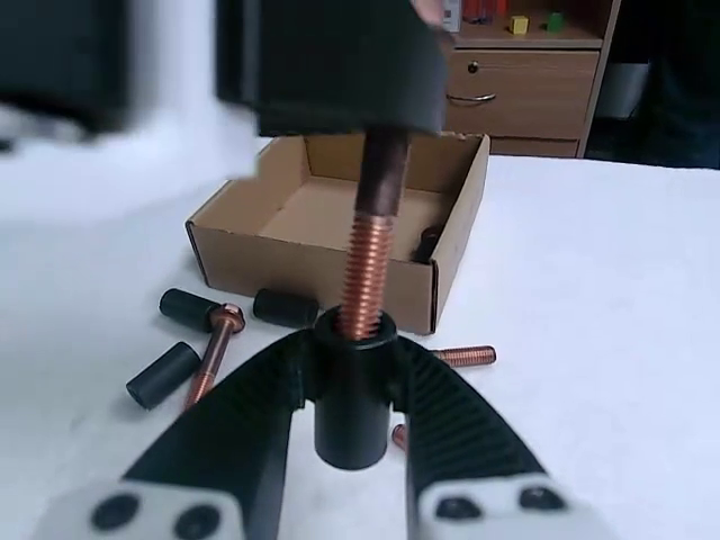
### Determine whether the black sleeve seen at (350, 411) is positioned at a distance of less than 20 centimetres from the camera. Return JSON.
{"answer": true}

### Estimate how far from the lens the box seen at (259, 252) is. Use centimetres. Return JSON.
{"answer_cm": 28.1}

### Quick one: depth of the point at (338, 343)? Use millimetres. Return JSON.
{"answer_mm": 120}

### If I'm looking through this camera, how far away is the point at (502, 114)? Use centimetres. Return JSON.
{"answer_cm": 138.5}

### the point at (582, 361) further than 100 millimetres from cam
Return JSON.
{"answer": true}

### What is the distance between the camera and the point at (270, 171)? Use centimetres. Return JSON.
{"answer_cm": 39.3}

